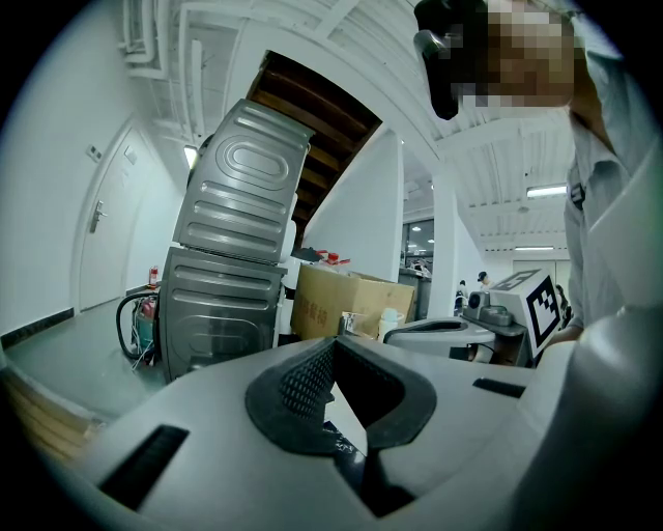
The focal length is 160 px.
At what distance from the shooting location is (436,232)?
5.457 feet

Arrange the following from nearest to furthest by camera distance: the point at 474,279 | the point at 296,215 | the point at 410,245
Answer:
1. the point at 296,215
2. the point at 474,279
3. the point at 410,245

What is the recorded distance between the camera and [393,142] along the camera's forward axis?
1.31m

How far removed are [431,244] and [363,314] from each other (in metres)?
6.05

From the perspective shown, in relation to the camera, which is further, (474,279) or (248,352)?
(474,279)

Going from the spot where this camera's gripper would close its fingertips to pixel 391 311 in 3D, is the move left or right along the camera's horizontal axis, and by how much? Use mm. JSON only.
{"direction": "right", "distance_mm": 257}

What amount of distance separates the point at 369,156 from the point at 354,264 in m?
1.28

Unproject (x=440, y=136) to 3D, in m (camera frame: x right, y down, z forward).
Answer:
(1.300, -1.513, 1.353)

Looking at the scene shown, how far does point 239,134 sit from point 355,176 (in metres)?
1.44

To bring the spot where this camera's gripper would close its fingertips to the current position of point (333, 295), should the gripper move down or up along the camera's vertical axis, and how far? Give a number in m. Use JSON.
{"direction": "down", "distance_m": 0.100}

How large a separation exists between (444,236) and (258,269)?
6.203ft

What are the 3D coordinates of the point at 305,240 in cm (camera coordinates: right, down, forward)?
(-46.6, -36.7, 259.0)

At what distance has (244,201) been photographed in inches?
23.94

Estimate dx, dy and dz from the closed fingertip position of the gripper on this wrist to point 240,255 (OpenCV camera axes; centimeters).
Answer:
(-39.8, -8.0, 49.9)

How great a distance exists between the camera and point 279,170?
69.0cm

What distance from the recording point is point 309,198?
1.98 m

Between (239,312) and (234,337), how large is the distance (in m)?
0.12

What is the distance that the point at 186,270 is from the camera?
481mm

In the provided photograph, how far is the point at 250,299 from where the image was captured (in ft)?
2.07

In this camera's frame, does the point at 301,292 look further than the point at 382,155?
No

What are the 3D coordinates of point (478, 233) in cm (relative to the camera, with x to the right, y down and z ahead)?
(411.4, -79.3, 345.7)

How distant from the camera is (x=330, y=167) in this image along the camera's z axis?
1.66 metres

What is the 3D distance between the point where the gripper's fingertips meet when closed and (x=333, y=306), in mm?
606

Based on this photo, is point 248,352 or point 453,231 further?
point 453,231

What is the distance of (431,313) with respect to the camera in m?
1.55

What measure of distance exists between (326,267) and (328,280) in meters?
0.14

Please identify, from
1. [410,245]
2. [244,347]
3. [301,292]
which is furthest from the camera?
[410,245]
